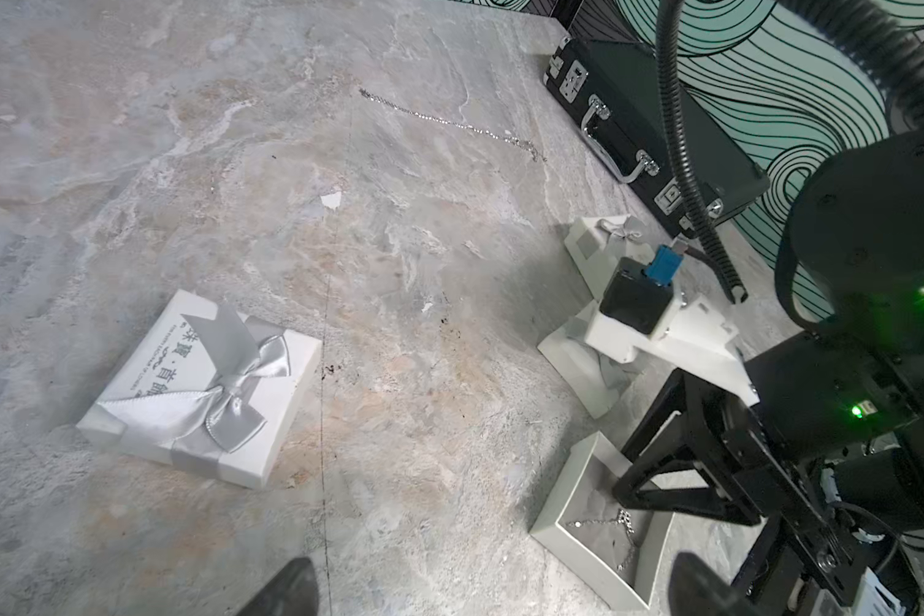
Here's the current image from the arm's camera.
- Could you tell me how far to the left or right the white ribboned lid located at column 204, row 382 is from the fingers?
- 13.7 cm to the left
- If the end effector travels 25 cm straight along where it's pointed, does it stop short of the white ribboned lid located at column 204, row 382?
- no
